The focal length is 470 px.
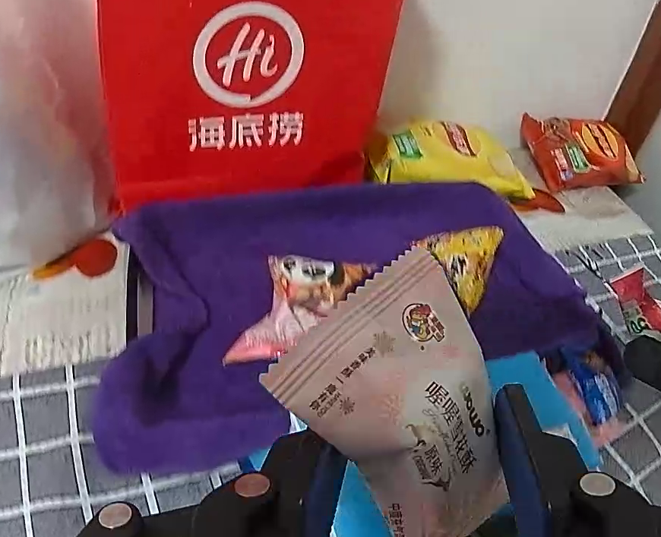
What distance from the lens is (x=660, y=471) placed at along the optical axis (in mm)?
258

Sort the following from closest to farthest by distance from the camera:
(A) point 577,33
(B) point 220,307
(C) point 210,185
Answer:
(B) point 220,307 → (C) point 210,185 → (A) point 577,33

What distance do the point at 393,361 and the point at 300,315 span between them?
0.627 ft

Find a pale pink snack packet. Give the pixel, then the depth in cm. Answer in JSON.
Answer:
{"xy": [401, 404], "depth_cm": 9.3}

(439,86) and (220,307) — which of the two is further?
(439,86)

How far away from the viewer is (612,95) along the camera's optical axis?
1.957 feet

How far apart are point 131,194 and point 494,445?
1.176 ft

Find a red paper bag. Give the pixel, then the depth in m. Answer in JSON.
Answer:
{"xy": [249, 54], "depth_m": 0.322}

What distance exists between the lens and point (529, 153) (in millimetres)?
603

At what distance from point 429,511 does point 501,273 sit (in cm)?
32.3

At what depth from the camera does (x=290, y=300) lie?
0.28 meters

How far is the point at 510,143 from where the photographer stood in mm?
612

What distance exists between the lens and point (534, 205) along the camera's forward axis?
500mm

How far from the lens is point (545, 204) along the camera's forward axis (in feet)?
1.66

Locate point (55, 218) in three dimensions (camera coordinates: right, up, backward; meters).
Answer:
(-0.230, 0.041, -0.338)

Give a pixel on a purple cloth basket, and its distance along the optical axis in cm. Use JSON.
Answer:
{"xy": [188, 381], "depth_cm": 29.0}

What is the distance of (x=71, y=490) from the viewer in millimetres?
226

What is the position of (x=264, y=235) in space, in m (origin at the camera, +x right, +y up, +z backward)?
(-0.057, 0.028, -0.399)

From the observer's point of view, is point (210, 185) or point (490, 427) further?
point (210, 185)

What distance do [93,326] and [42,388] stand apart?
0.07 metres
